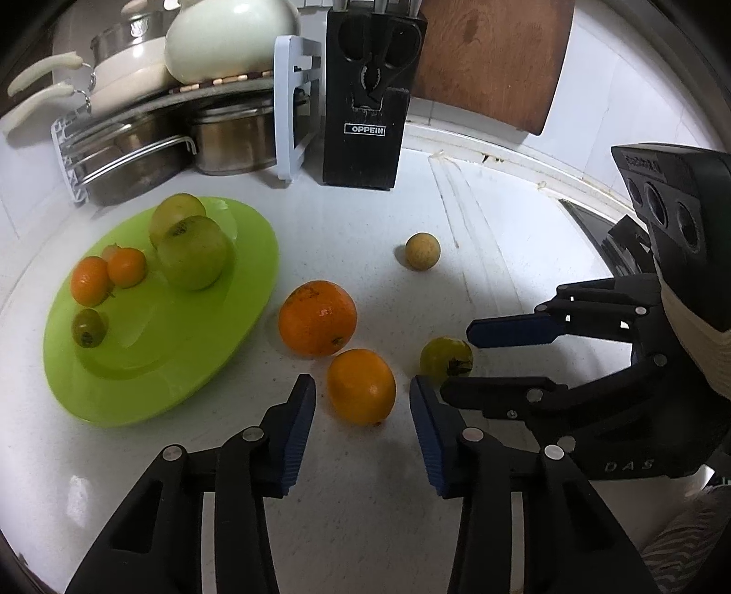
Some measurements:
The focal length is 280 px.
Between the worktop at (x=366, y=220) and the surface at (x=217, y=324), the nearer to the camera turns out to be the surface at (x=217, y=324).
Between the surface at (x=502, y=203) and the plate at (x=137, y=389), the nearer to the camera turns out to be the plate at (x=137, y=389).
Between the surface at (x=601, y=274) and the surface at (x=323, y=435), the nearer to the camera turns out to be the surface at (x=323, y=435).
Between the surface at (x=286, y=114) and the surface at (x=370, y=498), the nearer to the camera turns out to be the surface at (x=370, y=498).
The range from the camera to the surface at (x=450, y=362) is 13.7 cm.
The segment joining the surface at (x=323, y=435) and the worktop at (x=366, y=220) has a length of 19.2 cm.
